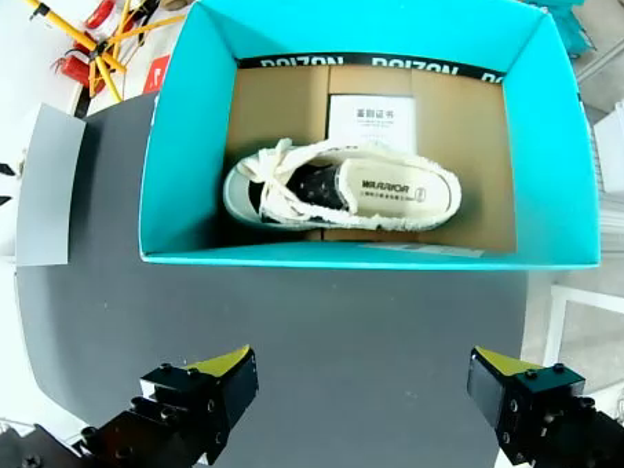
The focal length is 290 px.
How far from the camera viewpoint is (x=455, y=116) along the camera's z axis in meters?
0.326

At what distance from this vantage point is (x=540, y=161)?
9.68 inches

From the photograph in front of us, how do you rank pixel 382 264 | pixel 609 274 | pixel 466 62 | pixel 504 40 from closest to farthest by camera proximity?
pixel 382 264, pixel 504 40, pixel 466 62, pixel 609 274

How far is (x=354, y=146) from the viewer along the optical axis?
26.4cm

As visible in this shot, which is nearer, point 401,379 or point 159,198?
point 159,198

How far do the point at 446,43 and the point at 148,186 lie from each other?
0.360 meters

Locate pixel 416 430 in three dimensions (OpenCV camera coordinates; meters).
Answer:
(0.135, 0.274, 0.319)

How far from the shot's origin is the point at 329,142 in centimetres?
26.1

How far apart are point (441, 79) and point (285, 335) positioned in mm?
401

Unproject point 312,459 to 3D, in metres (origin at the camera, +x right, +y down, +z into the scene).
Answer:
(-0.017, 0.334, 0.341)

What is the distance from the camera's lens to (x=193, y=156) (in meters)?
0.300

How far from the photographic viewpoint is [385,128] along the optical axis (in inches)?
13.56

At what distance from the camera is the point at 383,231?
338 millimetres

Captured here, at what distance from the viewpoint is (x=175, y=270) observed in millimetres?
386

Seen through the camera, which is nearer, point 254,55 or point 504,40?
point 504,40

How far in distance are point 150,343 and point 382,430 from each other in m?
0.373

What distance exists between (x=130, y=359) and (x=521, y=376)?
0.540 m

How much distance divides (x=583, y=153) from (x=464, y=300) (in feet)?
0.743

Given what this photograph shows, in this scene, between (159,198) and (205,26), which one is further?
(205,26)

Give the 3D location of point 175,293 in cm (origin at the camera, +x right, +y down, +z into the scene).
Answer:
(-20.1, 8.2, 38.5)

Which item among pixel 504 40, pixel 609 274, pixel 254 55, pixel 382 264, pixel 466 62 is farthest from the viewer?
pixel 609 274

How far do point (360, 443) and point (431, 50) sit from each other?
54.2cm

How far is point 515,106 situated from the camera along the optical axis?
287 mm
